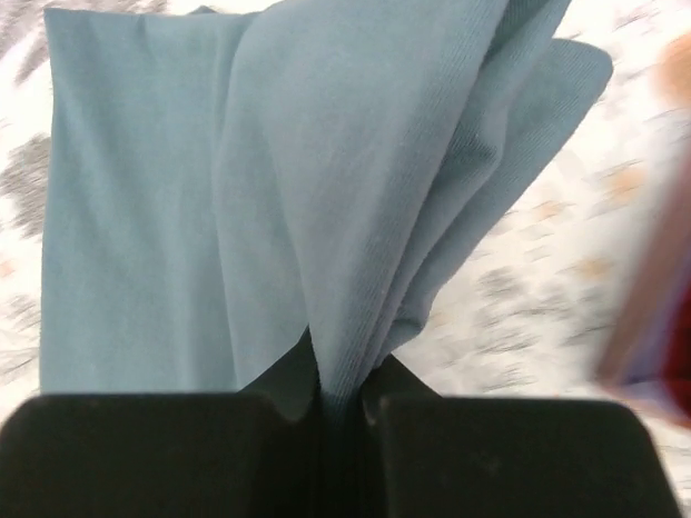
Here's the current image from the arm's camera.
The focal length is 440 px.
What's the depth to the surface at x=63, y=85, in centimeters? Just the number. 22.1
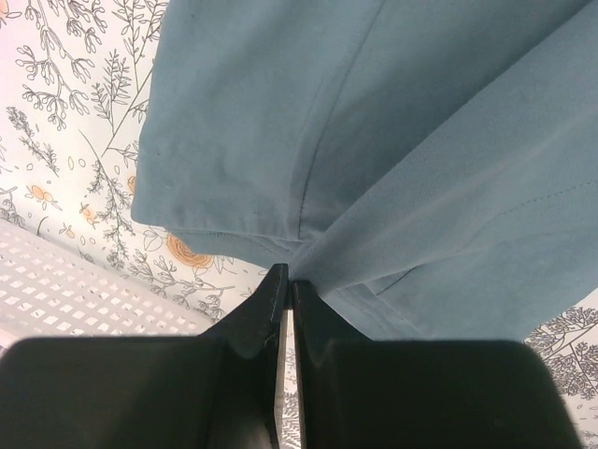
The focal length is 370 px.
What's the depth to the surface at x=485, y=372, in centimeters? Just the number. 3.2
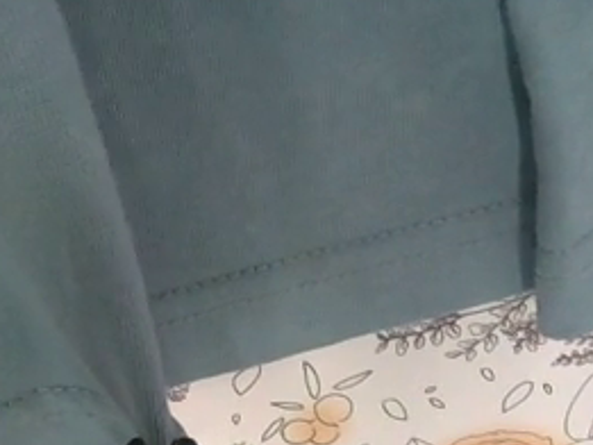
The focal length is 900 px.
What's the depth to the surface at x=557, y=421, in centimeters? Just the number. 21.3
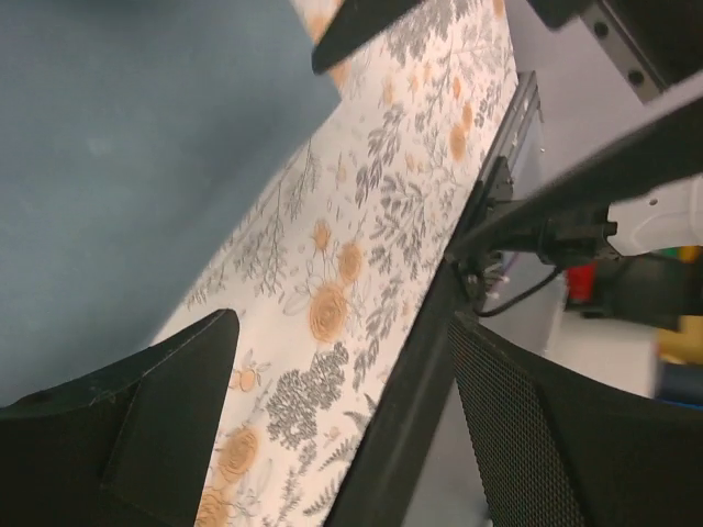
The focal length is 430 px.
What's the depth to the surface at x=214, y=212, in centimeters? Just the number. 21.3
